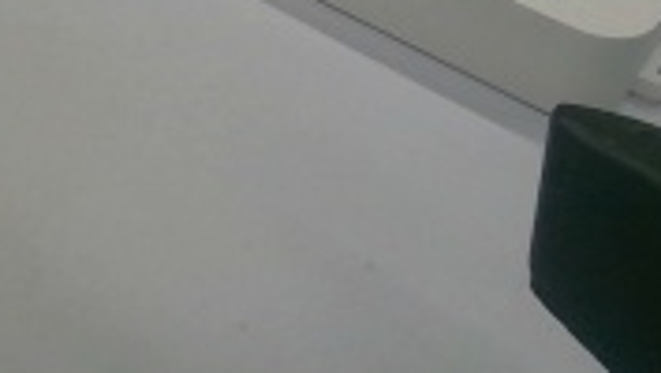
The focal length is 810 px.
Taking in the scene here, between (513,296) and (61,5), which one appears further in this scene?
(61,5)

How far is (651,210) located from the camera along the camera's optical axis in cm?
8.9

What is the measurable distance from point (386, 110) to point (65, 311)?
0.11m

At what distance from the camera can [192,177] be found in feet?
0.70

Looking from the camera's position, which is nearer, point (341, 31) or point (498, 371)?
point (498, 371)

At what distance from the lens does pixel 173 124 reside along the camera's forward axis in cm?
22.4

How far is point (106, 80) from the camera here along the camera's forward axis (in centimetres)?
23.0

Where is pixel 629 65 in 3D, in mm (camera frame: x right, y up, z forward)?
(79, 34, 239)

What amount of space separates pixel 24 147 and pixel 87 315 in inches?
2.16

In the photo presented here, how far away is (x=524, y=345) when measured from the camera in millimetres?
201

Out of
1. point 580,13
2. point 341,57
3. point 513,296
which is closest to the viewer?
point 513,296

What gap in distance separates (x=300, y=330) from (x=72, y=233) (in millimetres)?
59

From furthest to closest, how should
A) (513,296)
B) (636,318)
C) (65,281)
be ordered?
(513,296) > (65,281) > (636,318)

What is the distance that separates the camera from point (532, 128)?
0.25 meters

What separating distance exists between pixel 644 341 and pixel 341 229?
12.3 centimetres

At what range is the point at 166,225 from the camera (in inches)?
7.92

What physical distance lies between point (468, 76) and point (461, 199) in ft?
0.16

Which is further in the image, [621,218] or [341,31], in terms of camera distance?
[341,31]

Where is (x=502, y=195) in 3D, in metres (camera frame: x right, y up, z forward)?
(0.044, -0.002, 0.229)

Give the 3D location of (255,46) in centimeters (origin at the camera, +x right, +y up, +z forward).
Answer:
(-2.3, 4.3, 25.0)

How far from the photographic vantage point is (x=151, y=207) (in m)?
0.20

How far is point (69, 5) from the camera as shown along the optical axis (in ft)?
0.81

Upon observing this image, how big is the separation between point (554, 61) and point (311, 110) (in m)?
0.07
